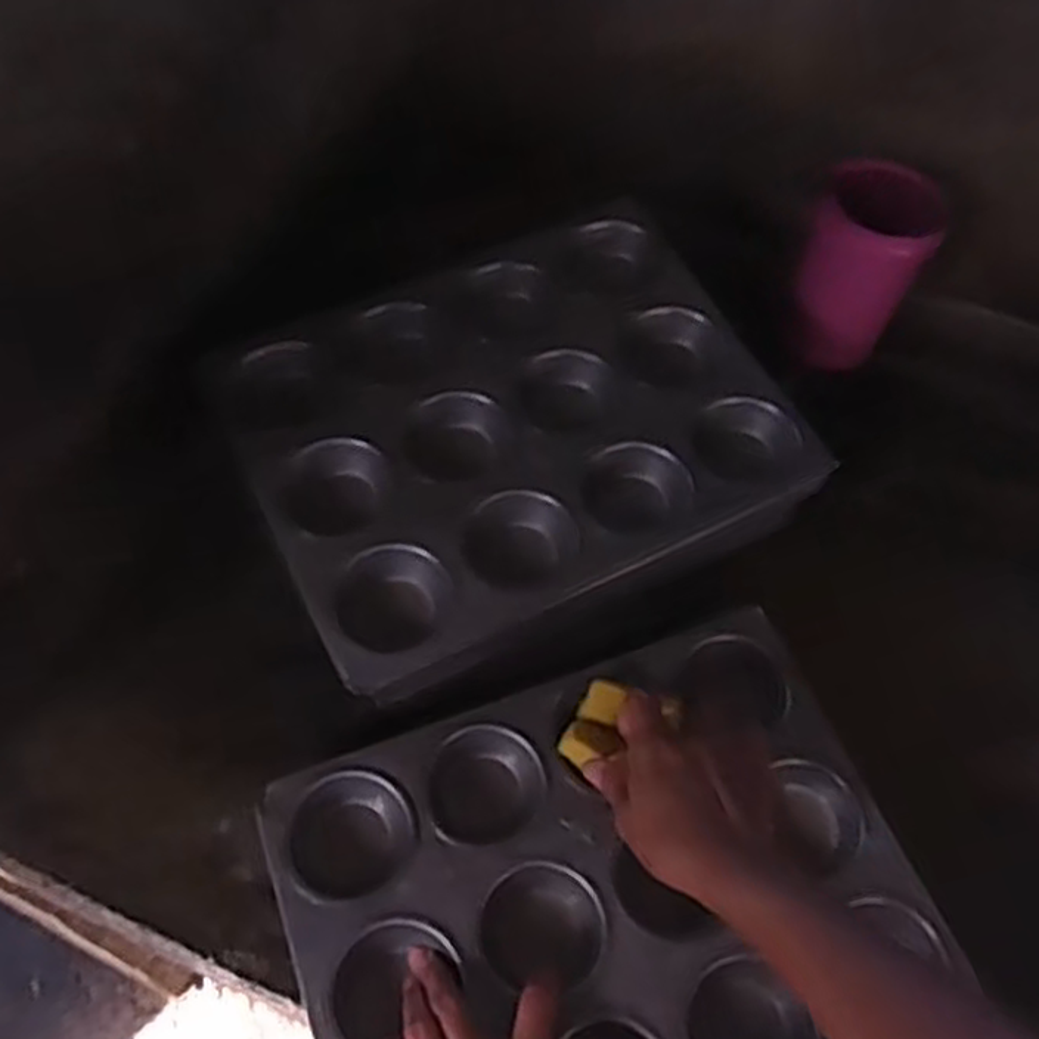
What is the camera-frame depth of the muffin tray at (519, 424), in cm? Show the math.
Edges: (279, 551), (738, 336)
True size across the line of sight ≈ 32.8 cm
Apparent size = √((738 - 279)² + (551 - 336)²) = 507 px
Focal length ≈ 980 px
Depth = focal length × true size / apparent size = 980 × 32.8 / 507 = 63.4 cm
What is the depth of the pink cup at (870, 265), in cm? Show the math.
Edges: (909, 167), (807, 364)
True size across the line of sight ≈ 16.6 cm
Apparent size = √((909 - 807)² + (364 - 167)²) = 222 px
Depth = focal length × true size / apparent size = 980 × 16.6 / 222 = 73.3 cm
